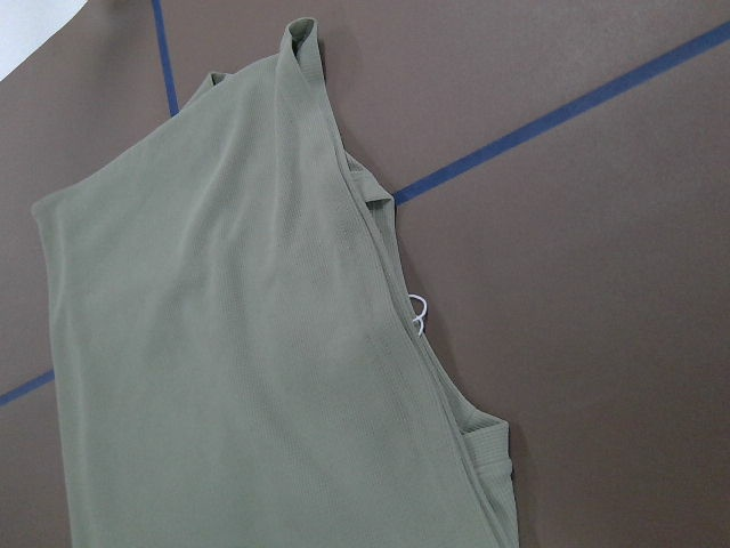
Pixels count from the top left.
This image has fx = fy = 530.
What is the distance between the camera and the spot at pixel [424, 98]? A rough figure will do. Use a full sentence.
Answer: From the viewpoint of this photo, the spot at pixel [424, 98] is 36 cm away.
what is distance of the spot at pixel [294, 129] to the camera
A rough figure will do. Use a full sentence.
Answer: The image puts the spot at pixel [294, 129] at a depth of 41 cm.
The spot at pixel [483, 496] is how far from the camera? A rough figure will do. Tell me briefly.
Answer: The depth of the spot at pixel [483, 496] is 29 cm.
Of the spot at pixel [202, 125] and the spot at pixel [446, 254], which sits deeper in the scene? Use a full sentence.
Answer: Between the spot at pixel [446, 254] and the spot at pixel [202, 125], the one that lies farther from the camera is the spot at pixel [202, 125].
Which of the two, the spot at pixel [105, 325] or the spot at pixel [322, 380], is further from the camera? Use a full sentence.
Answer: As for the spot at pixel [105, 325] and the spot at pixel [322, 380], the farther away is the spot at pixel [105, 325].
